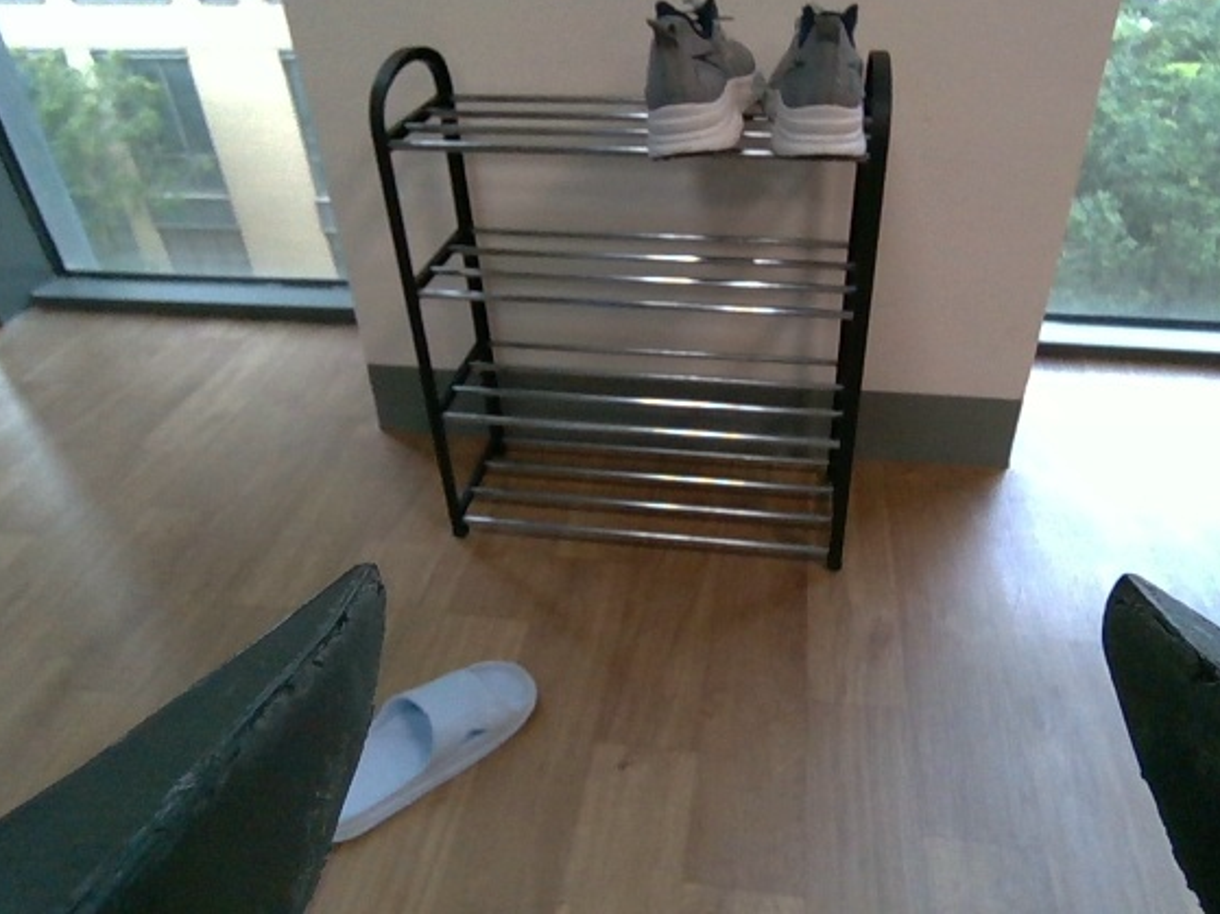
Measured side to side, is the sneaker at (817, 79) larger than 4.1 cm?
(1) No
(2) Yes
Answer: (2)
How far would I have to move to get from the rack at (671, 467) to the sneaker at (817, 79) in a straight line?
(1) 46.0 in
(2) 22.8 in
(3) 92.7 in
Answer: (2)
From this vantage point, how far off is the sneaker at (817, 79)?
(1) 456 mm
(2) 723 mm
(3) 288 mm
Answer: (2)
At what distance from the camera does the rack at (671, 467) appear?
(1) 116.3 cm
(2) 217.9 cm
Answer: (1)
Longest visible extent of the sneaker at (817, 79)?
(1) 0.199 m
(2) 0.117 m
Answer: (2)
